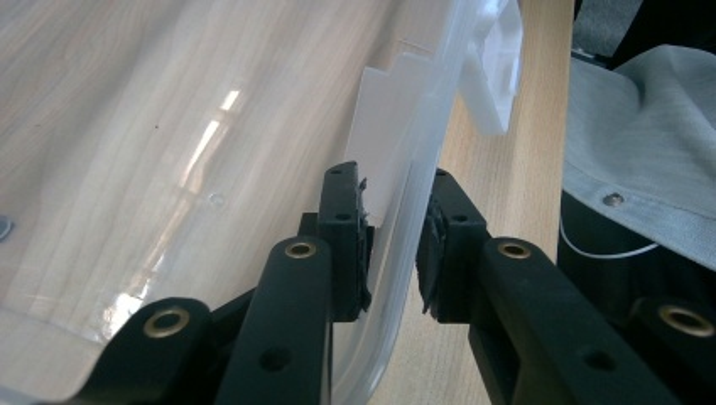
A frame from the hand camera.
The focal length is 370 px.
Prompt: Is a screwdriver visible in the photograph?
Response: No, none is visible.

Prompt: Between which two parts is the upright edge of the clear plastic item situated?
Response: Between the two black gripper jaws.

Prompt: Find which of point [203, 252] and point [465, 110] lies farther from the camera.
Response: Point [465, 110]

Prompt: Distance of the spot at pixel [210, 169] from camera < 7.3 centimetres?
Response: No

Prompt: Give me the direct distance from the spot at pixel [210, 169] to point [554, 284]. Measure in cm.
Response: 16.2 centimetres

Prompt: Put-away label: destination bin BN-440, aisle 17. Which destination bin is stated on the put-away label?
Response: Bin BN-440.

Prompt: Depth reading at point [195, 237] in cm?
Response: 16.7 centimetres

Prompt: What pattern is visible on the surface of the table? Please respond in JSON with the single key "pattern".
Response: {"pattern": "wood grain"}

